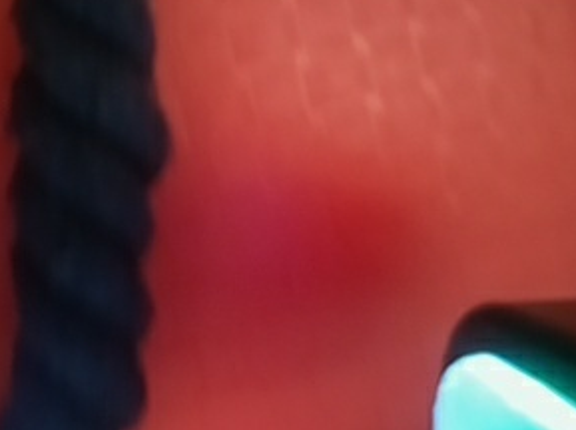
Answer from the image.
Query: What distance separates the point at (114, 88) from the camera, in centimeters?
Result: Its depth is about 7.9cm.
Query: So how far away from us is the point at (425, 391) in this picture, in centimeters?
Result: The depth is 10.4cm.
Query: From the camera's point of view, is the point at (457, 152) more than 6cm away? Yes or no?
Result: Yes
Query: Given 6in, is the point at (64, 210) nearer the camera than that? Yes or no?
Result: Yes
